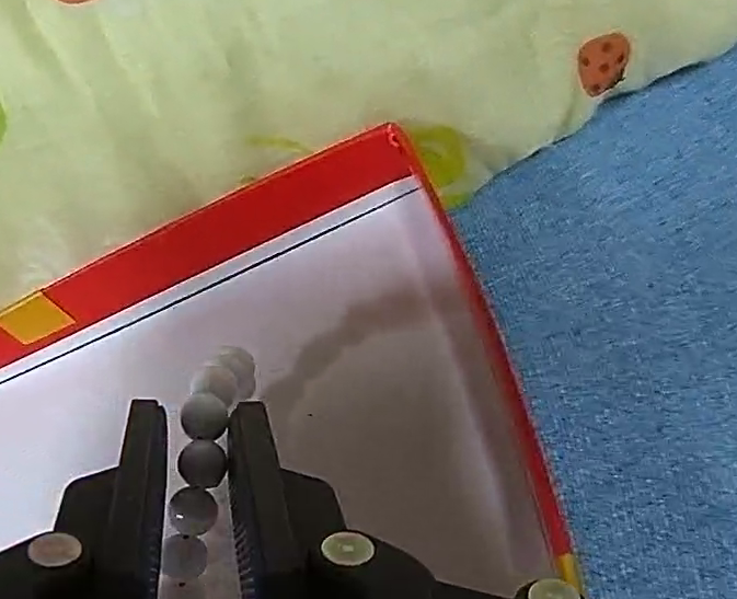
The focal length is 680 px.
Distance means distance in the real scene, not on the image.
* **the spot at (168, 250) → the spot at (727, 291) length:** 0.162 m
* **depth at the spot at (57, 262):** 0.207 m
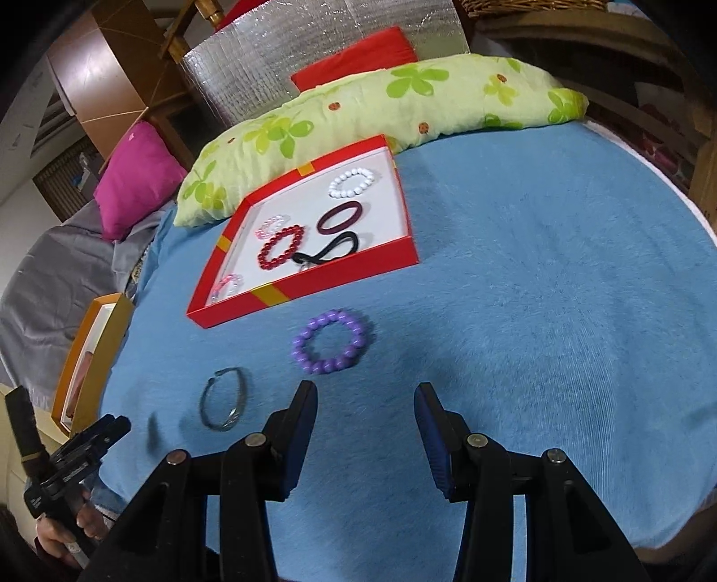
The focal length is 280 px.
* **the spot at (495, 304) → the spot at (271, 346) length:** 0.186 m
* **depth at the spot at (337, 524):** 0.135 m
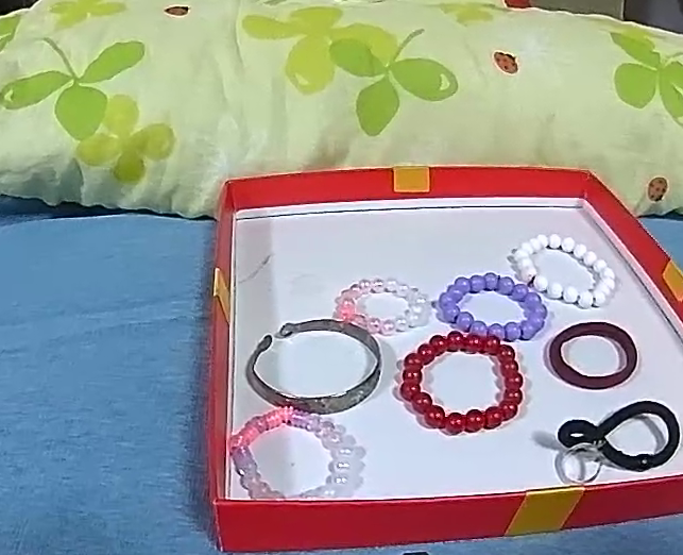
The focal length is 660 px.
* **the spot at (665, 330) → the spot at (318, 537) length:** 0.246 m
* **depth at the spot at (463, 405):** 0.295 m
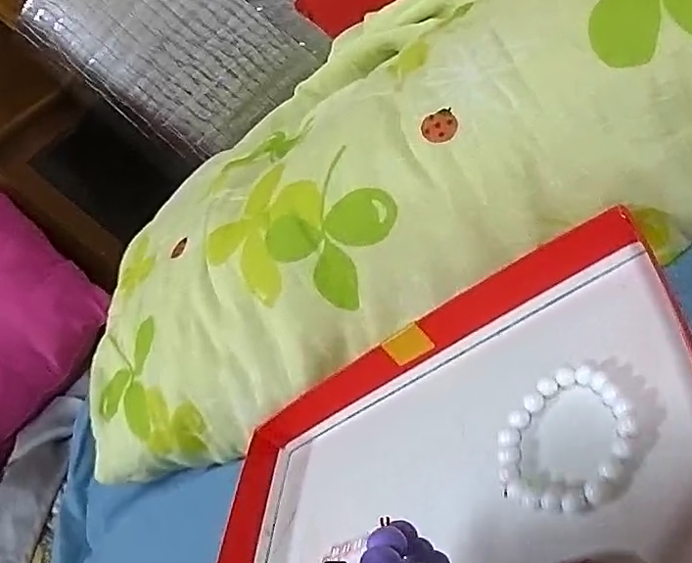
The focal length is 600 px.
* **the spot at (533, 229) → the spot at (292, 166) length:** 0.162 m
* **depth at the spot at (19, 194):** 0.860 m
